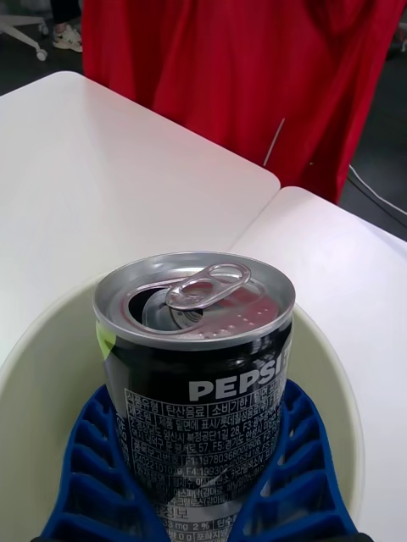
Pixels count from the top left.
Prompt: I wonder if the green bin at [35, 373] is further away from the camera than point [203, 101]. Answer yes or no.
Response: No.

Prompt: I wonder if point [150, 151] is further away from the camera than point [384, 141]. Answer yes or no.
Response: No.

Prompt: I wonder if point [362, 399] is further away from the camera than point [49, 35]. Answer yes or no.
Response: No.

